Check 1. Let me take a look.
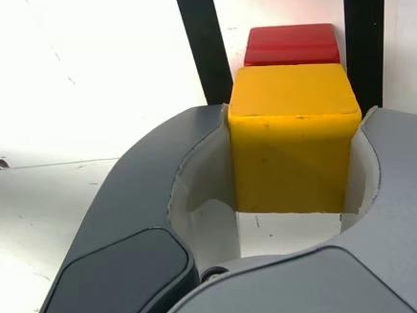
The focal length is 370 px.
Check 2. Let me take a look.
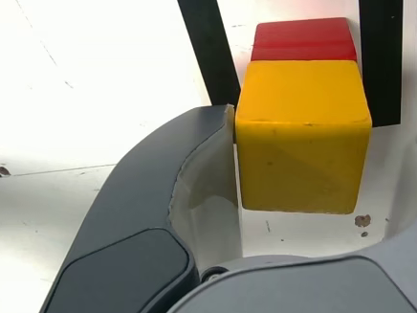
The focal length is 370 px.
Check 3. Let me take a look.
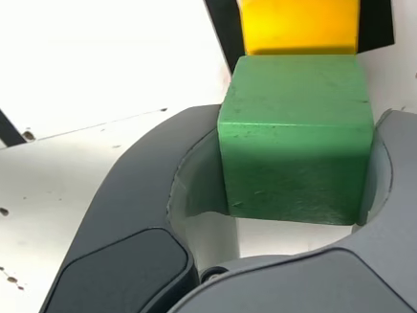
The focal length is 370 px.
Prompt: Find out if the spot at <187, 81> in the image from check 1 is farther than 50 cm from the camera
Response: No.

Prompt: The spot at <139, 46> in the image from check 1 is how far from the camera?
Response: About 20.2 cm.

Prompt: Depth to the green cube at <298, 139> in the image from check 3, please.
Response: About 9.4 cm.

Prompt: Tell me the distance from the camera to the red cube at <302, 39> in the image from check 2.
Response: About 15.0 cm.

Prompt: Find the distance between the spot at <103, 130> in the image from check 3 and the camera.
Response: About 27.4 cm.

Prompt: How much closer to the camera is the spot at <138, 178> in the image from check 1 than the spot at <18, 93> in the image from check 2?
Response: 13.1 cm.

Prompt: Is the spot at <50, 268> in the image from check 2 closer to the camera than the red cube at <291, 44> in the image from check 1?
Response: No.

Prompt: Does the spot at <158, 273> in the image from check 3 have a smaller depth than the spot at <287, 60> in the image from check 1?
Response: Yes.

